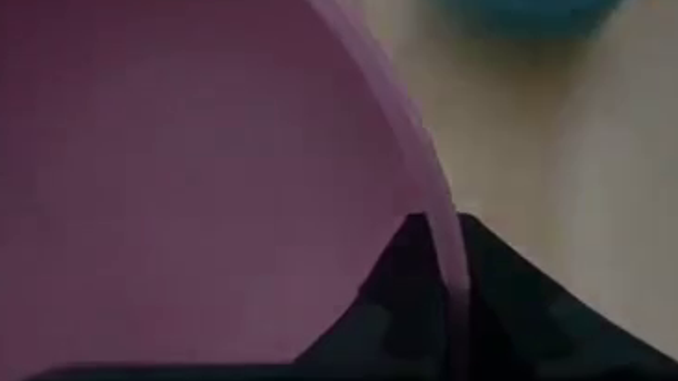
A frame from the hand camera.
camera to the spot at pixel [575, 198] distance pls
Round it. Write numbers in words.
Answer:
Thirty-six centimetres.
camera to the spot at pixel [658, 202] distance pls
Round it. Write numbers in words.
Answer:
Thirty-six centimetres.
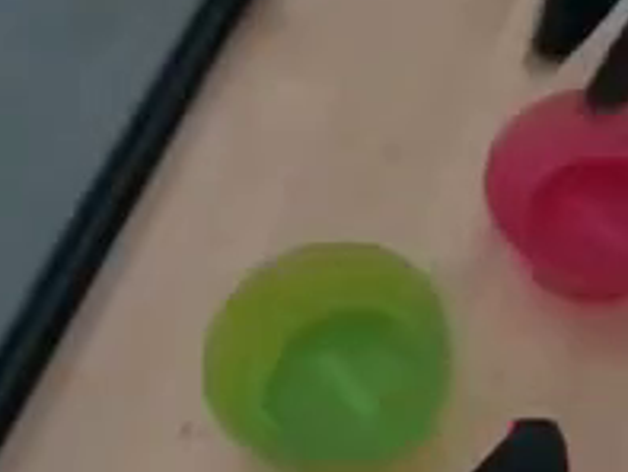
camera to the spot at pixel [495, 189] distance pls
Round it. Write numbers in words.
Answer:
Fifty-three centimetres.
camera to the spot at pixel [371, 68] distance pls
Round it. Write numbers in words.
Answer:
Sixty-five centimetres.
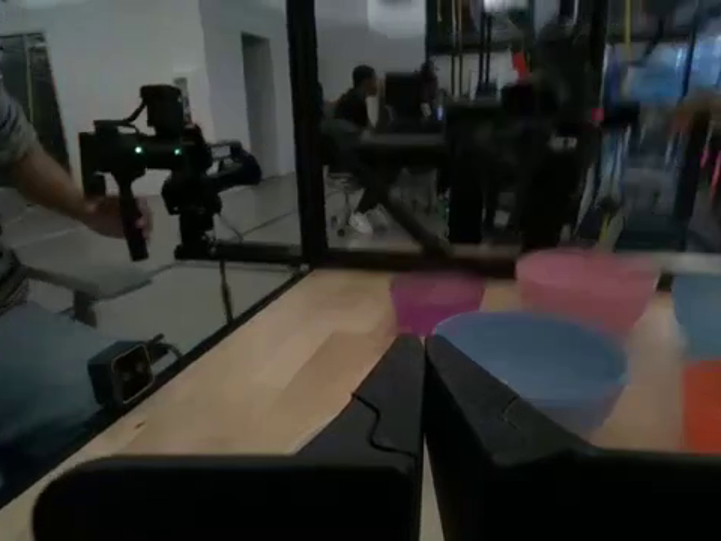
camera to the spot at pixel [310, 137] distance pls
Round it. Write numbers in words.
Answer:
Seventy-six centimetres.
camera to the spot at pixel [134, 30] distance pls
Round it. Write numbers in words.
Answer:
Three hundred ninety-three centimetres.
